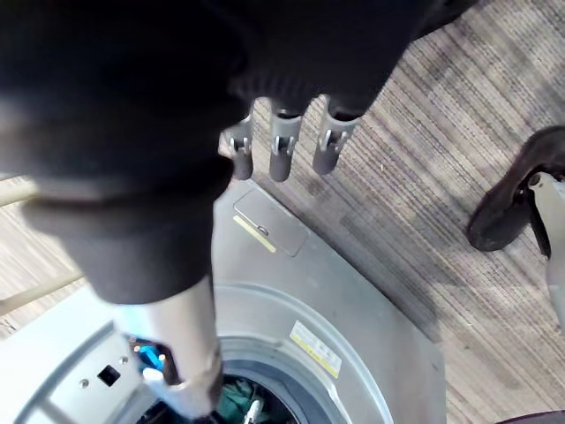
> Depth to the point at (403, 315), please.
approx. 60.1cm
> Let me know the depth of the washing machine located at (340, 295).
approx. 51.6cm
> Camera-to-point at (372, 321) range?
approx. 52.2cm
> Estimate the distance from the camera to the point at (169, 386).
approx. 7.3cm
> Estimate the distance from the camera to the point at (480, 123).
approx. 39.1cm
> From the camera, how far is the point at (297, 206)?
approx. 58.5cm
